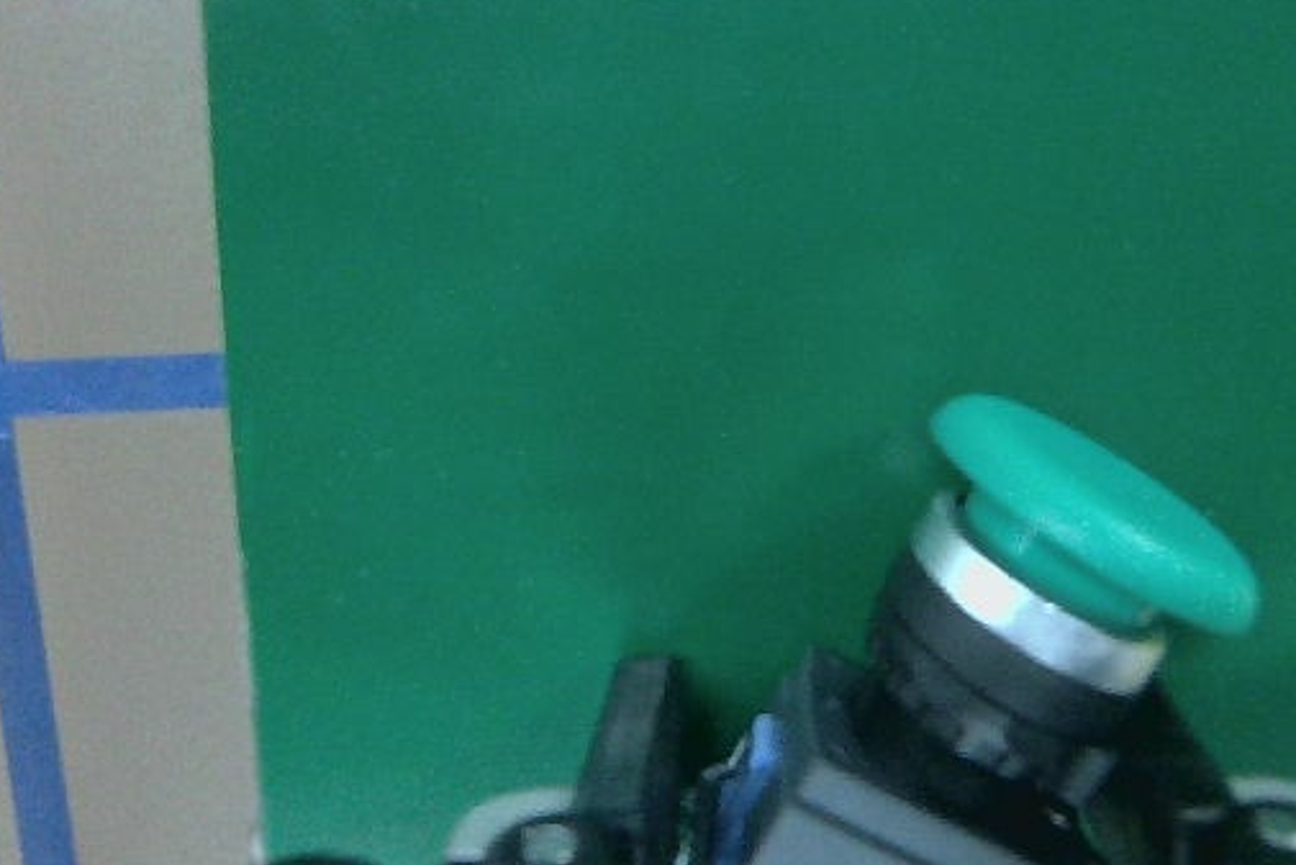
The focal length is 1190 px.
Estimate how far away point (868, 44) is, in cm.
13.7
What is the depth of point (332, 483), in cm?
14.1
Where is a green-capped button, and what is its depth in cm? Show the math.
Position in the image: (1071, 519)
Edge pixels: (933, 432), (1245, 631)
Size in pixels = √((1245 − 933)² + (631 − 432)²) = 370 px
Physical size ≈ 3.9 cm
Distance = focal length × physical size / size in pixels = 1190 × 3.9 / 370 = 12.5 cm
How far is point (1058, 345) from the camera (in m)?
0.142
